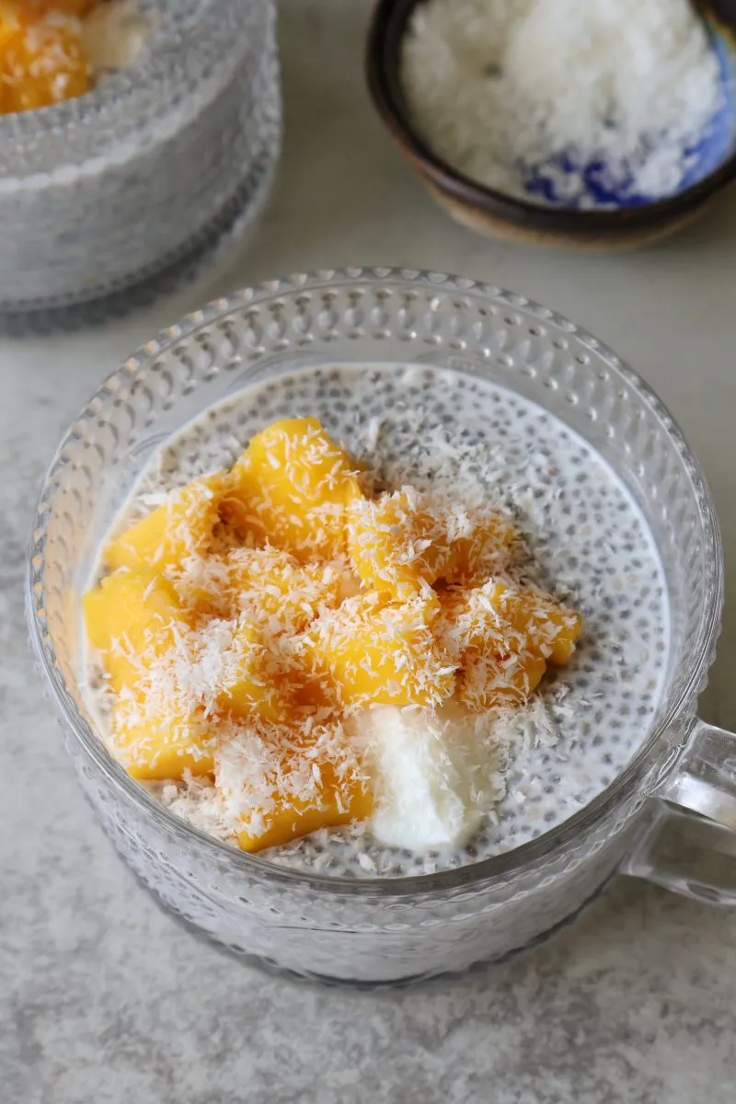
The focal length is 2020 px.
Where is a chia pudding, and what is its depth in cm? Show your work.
Position in the image: (559, 563)
Edge pixels: (330, 364), (608, 784)
Size in the image = sqrt((608 - 330)^2 + (784 - 364)^2) = 504 px
Physical size: about 7.5 cm
Depth = focal length * physical size / size in the image = 2020 * 7.5 / 504 = 30.1 cm
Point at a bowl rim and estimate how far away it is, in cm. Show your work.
Position in the image: (378, 884)
Edge pixels: (48, 481), (693, 718)
Size in the image = sqrt((693 - 48)^2 + (718 - 481)^2) = 687 px
Physical size: about 9.2 cm
Depth = focal length * physical size / size in the image = 2020 * 9.2 / 687 = 27.1 cm
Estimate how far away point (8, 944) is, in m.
0.294
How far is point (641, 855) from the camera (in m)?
0.293
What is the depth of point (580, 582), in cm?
29.3
